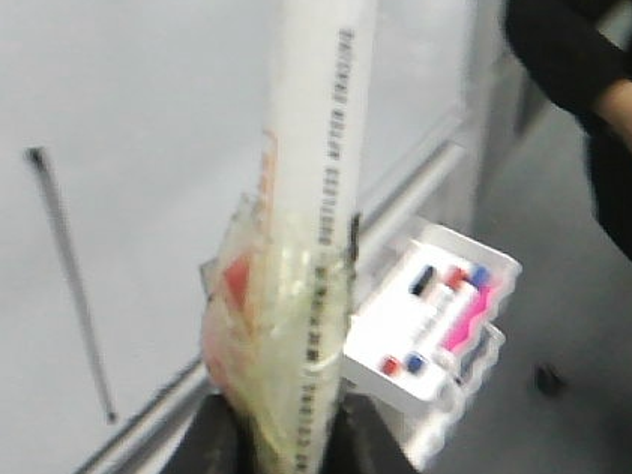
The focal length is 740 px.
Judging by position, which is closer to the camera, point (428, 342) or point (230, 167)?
point (230, 167)

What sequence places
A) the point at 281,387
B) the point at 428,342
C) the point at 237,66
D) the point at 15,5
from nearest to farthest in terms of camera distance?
the point at 281,387
the point at 15,5
the point at 237,66
the point at 428,342

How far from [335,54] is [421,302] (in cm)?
57.6

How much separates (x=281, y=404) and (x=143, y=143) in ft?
0.687

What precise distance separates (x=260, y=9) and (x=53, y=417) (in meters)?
0.201

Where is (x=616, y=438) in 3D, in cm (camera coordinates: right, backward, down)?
(56.8, -143.9, 38.3)

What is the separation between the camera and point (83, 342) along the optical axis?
1.007 ft

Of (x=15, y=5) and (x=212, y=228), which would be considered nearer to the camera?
(x=15, y=5)

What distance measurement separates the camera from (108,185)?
0.288 metres

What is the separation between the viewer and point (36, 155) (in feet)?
0.825

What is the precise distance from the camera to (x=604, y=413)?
148.1 centimetres

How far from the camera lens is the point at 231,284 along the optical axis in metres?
0.114

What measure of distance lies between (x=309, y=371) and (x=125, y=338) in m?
0.240

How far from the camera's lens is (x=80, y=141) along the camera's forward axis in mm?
267

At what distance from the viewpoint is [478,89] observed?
0.669 m

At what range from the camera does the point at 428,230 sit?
728 millimetres

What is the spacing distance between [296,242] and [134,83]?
0.650ft

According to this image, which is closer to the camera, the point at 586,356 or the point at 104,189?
the point at 104,189

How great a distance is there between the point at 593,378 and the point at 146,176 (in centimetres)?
143.4

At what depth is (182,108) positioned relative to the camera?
1.024ft

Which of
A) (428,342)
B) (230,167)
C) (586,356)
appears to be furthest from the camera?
(586,356)

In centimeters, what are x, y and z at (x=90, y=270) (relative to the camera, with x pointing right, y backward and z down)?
(-9.1, -29.6, 1.4)

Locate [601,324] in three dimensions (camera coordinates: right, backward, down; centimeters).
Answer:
(62.7, -166.7, 19.4)
